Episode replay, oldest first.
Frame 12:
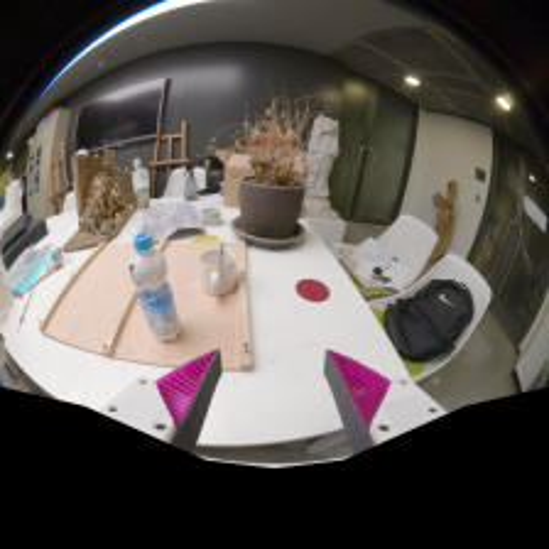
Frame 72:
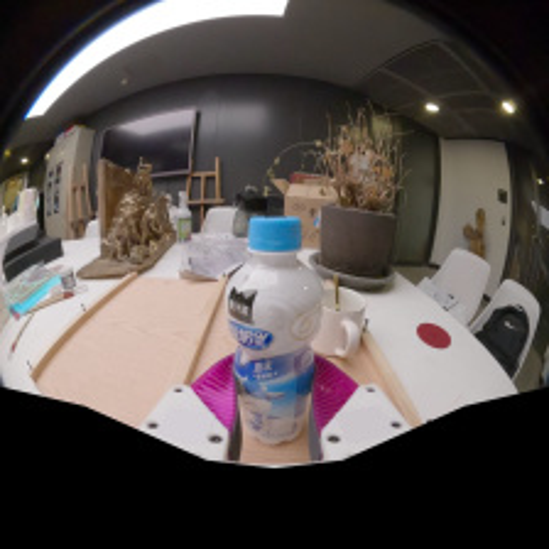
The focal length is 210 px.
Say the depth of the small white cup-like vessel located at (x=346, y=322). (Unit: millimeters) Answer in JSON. {"estimate_mm": 267}
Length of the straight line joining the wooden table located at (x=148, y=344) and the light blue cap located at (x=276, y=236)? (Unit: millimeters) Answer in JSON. {"estimate_mm": 308}
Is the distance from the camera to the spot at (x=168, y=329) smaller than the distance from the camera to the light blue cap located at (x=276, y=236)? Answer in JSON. {"estimate": false}
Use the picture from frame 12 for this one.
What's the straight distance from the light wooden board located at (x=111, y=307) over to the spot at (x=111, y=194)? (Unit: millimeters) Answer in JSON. {"estimate_mm": 612}
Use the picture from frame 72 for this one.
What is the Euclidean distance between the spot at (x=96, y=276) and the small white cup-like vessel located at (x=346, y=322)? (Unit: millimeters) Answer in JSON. {"estimate_mm": 671}
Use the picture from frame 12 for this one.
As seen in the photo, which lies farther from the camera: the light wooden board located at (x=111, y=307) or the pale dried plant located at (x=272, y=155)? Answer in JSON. {"estimate": "pale dried plant"}
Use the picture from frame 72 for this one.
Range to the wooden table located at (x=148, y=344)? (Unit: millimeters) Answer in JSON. {"estimate_mm": 286}
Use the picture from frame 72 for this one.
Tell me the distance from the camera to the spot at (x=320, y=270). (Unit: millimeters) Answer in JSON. {"estimate_mm": 583}
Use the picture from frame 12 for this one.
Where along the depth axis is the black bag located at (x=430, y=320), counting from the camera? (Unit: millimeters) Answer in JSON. {"estimate_mm": 696}
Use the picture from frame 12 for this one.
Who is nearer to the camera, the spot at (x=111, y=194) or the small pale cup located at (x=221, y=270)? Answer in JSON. {"estimate": "small pale cup located at (x=221, y=270)"}
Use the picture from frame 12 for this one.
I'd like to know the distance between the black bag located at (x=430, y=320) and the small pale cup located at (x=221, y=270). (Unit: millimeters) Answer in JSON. {"estimate_mm": 816}
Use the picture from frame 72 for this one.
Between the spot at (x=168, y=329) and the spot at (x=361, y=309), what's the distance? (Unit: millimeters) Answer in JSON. {"estimate_mm": 315}
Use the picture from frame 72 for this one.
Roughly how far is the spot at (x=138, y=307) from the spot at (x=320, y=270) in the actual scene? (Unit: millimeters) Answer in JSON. {"estimate_mm": 465}
